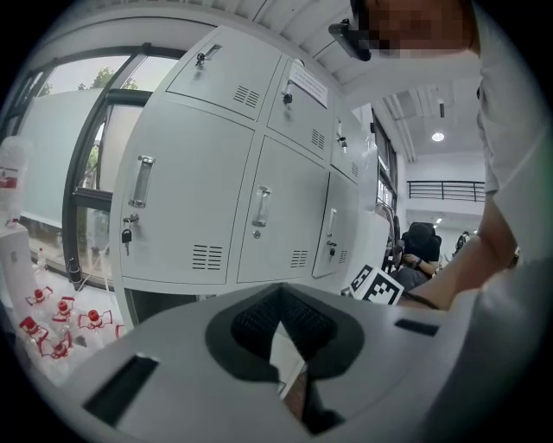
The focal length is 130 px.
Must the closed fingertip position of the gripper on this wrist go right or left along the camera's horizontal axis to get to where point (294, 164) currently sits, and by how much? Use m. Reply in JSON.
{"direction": "right", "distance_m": 0.044}

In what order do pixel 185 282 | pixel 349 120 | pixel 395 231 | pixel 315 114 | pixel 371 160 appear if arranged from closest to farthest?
1. pixel 185 282
2. pixel 315 114
3. pixel 349 120
4. pixel 371 160
5. pixel 395 231

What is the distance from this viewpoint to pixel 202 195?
0.266 metres

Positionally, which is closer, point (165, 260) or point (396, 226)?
point (165, 260)

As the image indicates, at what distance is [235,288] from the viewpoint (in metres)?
0.328

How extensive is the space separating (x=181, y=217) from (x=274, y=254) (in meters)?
0.264

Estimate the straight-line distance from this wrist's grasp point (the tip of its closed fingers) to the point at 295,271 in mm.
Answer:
354

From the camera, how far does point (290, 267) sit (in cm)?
42.3

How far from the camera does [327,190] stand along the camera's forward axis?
48.4 centimetres

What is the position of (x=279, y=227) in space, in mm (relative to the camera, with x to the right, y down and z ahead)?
(5, 21, 383)

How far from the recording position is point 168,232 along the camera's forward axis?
234 mm

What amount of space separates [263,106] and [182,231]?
1.328ft

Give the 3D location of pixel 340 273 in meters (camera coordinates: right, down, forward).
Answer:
(0.325, 0.273, 0.608)

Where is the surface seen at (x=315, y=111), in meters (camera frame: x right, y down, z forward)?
(0.153, -0.442, 0.423)

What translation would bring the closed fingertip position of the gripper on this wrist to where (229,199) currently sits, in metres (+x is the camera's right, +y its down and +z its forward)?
(-0.124, -0.105, 0.190)

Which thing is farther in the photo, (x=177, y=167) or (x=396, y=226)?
(x=396, y=226)

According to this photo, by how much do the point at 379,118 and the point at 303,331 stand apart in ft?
17.623

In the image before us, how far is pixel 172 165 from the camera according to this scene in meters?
0.223

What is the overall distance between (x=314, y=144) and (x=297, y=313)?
1.647 ft

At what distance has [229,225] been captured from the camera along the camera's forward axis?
0.306 metres

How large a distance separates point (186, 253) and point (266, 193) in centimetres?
24.9

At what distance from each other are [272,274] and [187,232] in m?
0.268

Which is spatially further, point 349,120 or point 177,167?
point 349,120

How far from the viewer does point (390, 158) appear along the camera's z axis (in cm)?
362.5

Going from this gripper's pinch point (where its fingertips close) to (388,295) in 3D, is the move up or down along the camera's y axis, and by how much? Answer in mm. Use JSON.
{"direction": "down", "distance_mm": 61}

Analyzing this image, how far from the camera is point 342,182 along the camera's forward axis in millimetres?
535

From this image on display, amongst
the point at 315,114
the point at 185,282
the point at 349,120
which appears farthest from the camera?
the point at 349,120
